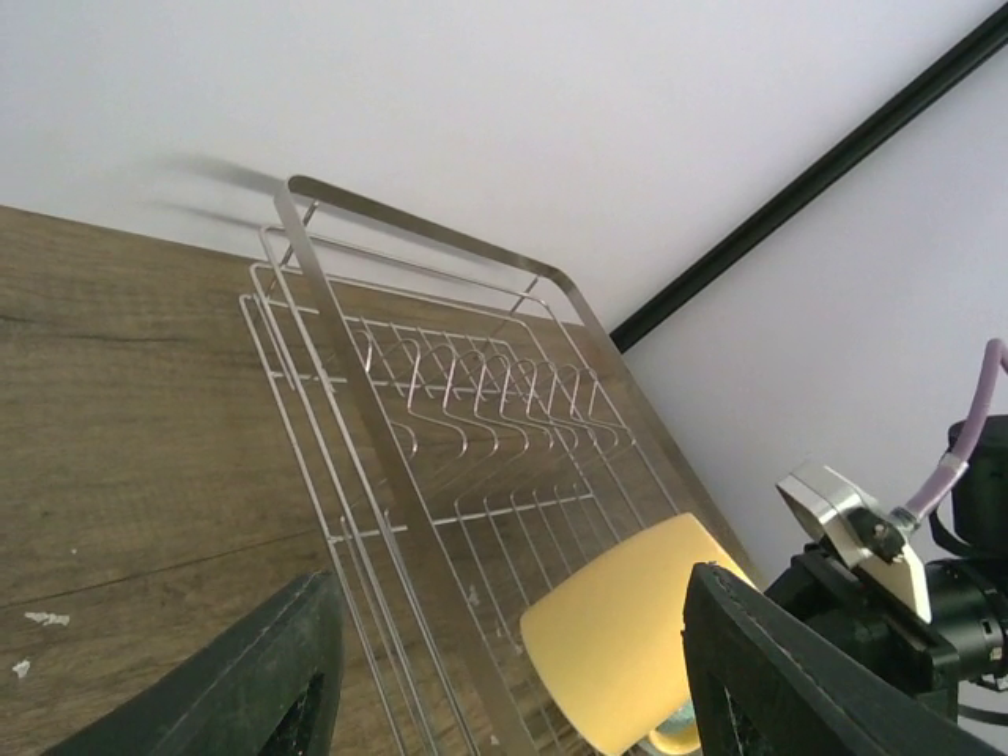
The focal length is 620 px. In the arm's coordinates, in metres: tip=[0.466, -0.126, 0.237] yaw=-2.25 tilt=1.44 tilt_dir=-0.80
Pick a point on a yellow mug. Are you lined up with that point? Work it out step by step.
Yellow mug: pixel (604, 637)
Spot straight below the gripper: below the image
Error right in the image ≈ 0.146 m
Error up in the image ≈ 0.105 m
Image right, in the arm's axes = (cos(yaw), sin(yaw)) = (cos(-2.25), sin(-2.25)) = (-0.628, -0.778)
Image up, in the arm's axes = (-sin(yaw), cos(yaw)) = (0.778, -0.628)
Move = error right * image right + error up * image up = 0.146 * (-0.628, -0.778) + 0.105 * (0.778, -0.628) = (-0.010, -0.180) m
New position = tip + move = (0.466, -0.126) + (-0.010, -0.180) = (0.456, -0.306) m
Length of the move = sqrt((-0.010)^2 + (-0.180)^2) = 0.180 m
Lined up (within 0.02 m)? 0.180 >= 0.02, so no
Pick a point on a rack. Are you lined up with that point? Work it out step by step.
Rack: pixel (470, 455)
Spot straight below the gripper: below the image
Error right in the image ≈ 0.141 m
Error up in the image ≈ 0.314 m
Image right, in the arm's axes = (cos(yaw), sin(yaw)) = (cos(-2.25), sin(-2.25)) = (-0.628, -0.778)
Image up, in the arm's axes = (-sin(yaw), cos(yaw)) = (0.778, -0.628)
Move = error right * image right + error up * image up = 0.141 * (-0.628, -0.778) + 0.314 * (0.778, -0.628) = (0.156, -0.307) m
New position = tip + move = (0.466, -0.126) + (0.156, -0.307) = (0.622, -0.433) m
Length of the move = sqrt(0.156^2 + (-0.307)^2) = 0.344 m
Lined up (within 0.02 m)? 0.344 >= 0.02, so no
